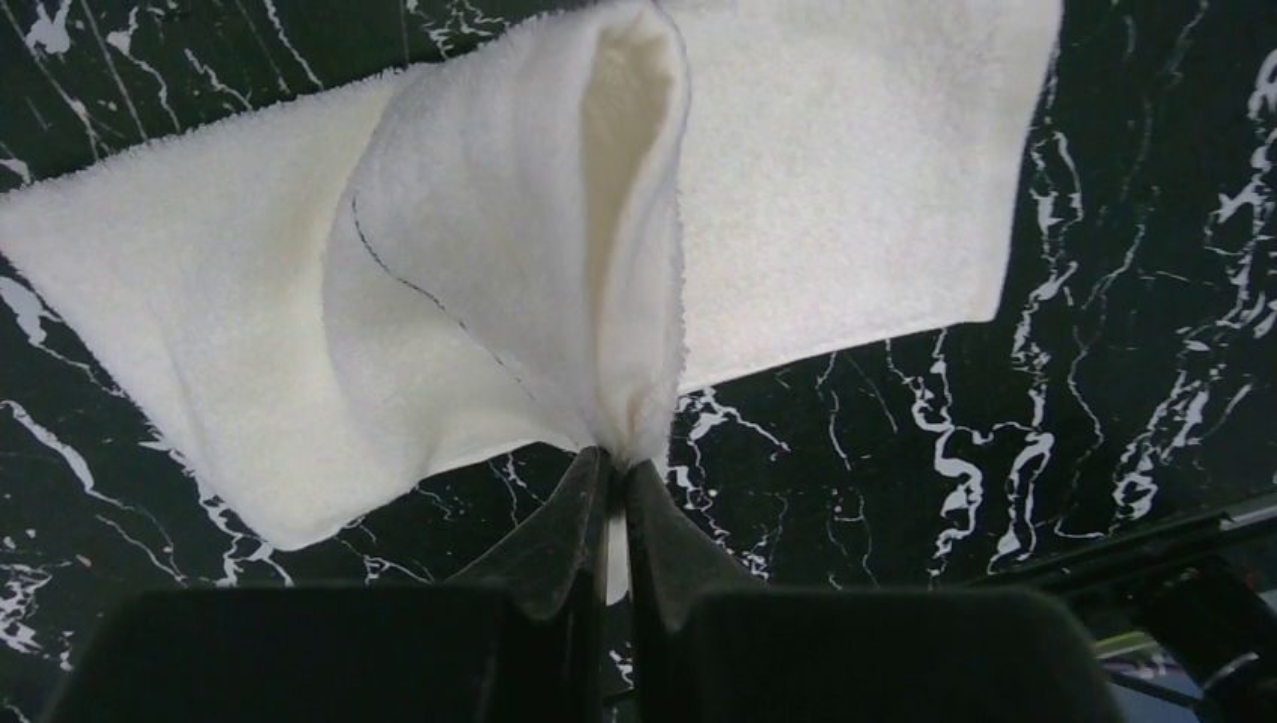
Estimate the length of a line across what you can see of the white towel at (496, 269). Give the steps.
Physical size ≈ 36.3 cm
Endpoints: (125, 390), (1036, 94)
Size in the image = √((1036 − 125)² + (390 − 94)²) = 958 px
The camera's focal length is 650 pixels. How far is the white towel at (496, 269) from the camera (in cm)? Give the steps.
Depth = focal length × physical size ÷ size in the image = 650 × 36.3 ÷ 958 = 24.6 cm
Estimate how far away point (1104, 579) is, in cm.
41.4
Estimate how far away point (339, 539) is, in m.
0.314
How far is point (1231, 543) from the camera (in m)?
0.415
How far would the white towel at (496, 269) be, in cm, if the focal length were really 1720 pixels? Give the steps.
Depth = focal length × physical size ÷ size in the image = 1720 × 36.3 ÷ 958 = 65.2 cm
